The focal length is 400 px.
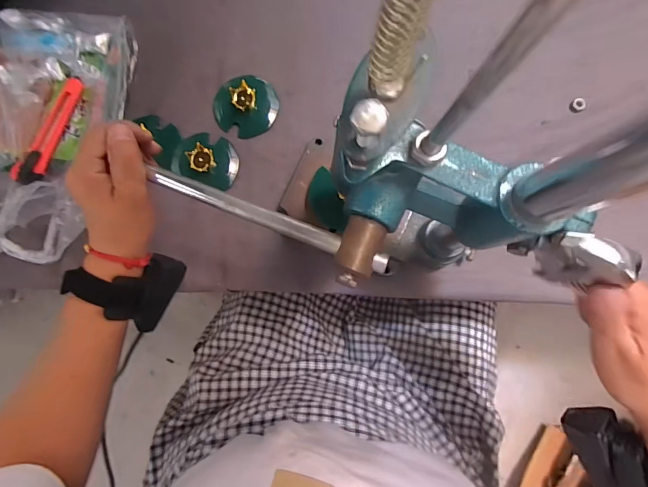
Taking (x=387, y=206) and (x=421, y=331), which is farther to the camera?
(x=421, y=331)

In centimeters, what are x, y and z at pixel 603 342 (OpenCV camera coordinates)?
(18.2, 6.4, 27.6)

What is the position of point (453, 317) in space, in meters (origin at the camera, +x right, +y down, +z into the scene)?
(0.182, 0.103, 0.580)

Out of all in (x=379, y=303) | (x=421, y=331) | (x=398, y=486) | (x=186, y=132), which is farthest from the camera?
(x=379, y=303)

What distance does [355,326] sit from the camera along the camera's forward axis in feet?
1.950

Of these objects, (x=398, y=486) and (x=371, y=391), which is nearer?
(x=398, y=486)

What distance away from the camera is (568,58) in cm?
46.0

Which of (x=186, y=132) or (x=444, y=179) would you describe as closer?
(x=444, y=179)

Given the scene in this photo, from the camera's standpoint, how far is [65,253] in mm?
421

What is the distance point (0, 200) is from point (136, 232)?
9.83 inches

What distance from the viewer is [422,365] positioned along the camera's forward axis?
1.816 ft

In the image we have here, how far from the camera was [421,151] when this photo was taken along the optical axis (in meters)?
0.228

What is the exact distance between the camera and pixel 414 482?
10.81 inches

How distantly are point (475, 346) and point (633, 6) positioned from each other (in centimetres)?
45.6

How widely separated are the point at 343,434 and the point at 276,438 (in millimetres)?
66

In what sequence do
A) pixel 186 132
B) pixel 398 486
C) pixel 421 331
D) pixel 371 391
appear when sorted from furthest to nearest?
1. pixel 421 331
2. pixel 371 391
3. pixel 186 132
4. pixel 398 486

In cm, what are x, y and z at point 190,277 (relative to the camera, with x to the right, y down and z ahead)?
(-15.1, 3.7, 43.5)

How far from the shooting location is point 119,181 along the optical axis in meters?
0.279

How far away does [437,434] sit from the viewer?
49.9 cm

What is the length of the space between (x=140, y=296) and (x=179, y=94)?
24.4 centimetres

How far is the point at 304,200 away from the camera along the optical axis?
41.4 cm

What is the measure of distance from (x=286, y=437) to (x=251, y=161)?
0.945 ft

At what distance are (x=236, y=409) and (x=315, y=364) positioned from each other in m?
0.116
